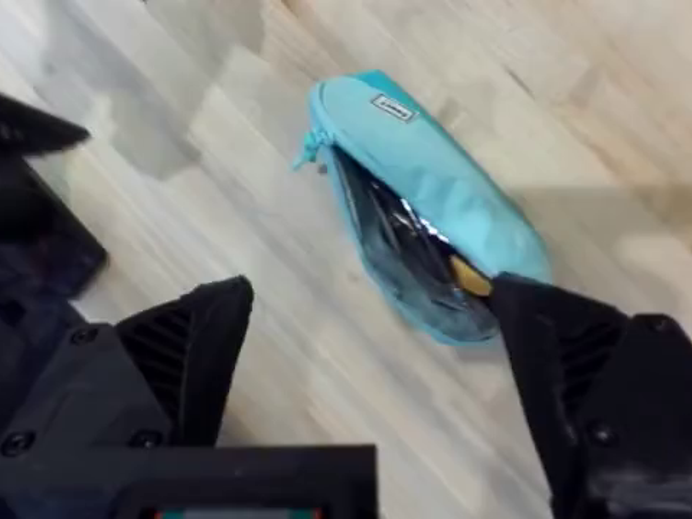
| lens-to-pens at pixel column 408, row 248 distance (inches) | 15.6 |
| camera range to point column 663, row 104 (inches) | 15.0 |
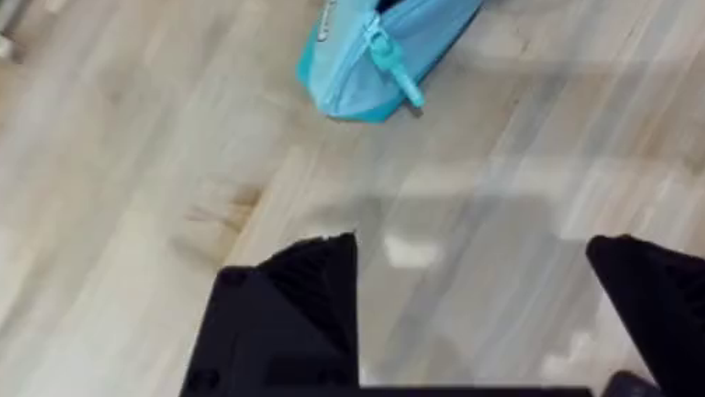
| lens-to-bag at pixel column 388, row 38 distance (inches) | 11.9 |
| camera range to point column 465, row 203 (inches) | 15.0 |
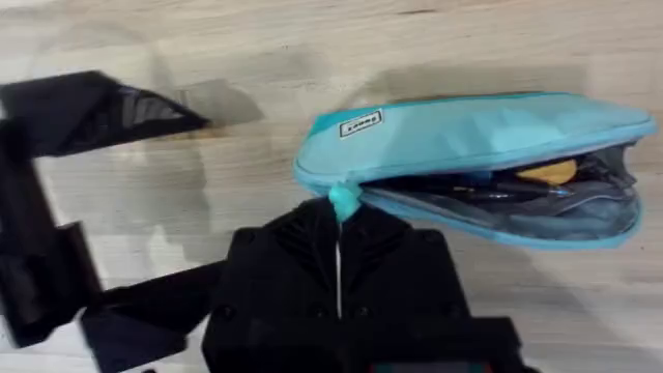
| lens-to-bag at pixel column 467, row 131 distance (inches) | 9.2 |
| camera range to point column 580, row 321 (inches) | 12.4 |
